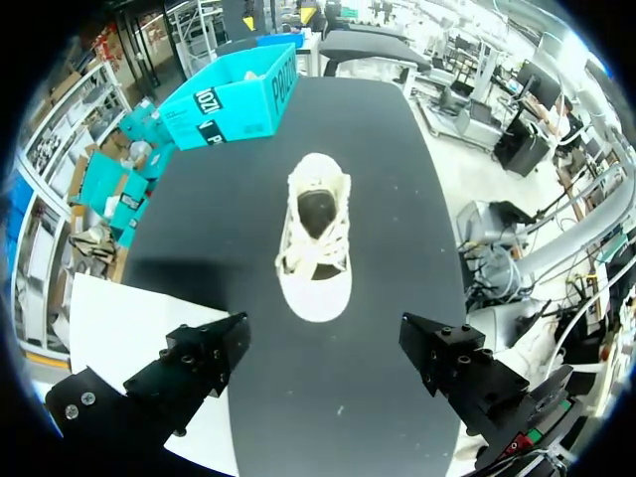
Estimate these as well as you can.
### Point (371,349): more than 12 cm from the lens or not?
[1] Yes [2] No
1

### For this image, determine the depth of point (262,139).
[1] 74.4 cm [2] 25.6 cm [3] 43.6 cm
3

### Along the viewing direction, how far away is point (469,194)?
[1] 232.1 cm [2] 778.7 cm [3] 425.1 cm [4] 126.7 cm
4

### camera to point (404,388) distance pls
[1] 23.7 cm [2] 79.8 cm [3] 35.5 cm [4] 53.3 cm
1

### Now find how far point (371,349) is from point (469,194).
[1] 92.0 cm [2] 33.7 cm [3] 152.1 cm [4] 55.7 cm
3

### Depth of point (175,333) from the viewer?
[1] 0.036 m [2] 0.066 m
2

